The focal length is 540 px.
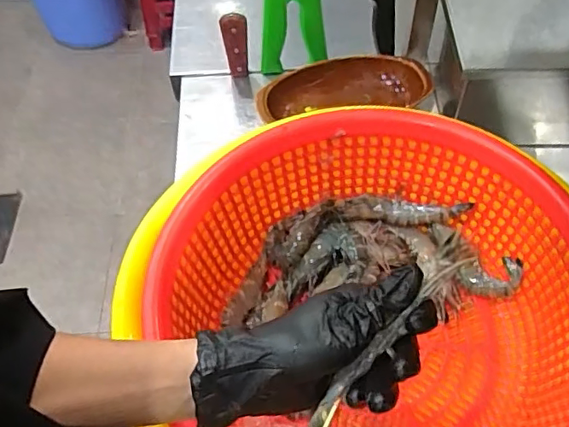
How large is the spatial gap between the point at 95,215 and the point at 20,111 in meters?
0.457

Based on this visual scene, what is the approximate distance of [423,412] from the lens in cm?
49.1

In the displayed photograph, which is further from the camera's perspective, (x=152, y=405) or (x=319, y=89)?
(x=319, y=89)

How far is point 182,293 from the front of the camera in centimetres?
49.5

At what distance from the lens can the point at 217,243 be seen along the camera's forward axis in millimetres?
541

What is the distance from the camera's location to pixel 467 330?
54.1cm

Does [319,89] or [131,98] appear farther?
[131,98]

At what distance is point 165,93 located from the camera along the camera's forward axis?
2.042 meters

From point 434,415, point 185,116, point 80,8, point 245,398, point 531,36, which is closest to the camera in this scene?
point 245,398

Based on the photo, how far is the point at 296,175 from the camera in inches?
22.68

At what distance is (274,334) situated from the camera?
320 millimetres

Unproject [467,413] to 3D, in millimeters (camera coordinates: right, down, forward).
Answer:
(173, 189, 491)

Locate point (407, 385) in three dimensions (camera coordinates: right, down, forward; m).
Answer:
(0.118, 0.165, 0.504)

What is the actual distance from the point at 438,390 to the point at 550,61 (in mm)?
383

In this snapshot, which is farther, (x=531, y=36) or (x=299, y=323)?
(x=531, y=36)

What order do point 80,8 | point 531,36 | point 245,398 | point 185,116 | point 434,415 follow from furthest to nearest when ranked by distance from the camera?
1. point 80,8
2. point 185,116
3. point 531,36
4. point 434,415
5. point 245,398

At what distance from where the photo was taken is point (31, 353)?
13.23 inches

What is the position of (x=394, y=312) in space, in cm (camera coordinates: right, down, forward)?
(6.6, 5.9, 31.7)

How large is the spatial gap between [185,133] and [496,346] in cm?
46.5

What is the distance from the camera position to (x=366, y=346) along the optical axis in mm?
318

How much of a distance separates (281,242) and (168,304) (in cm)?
16.3

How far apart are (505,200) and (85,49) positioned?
1975 millimetres

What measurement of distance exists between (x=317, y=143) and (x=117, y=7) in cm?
173.6
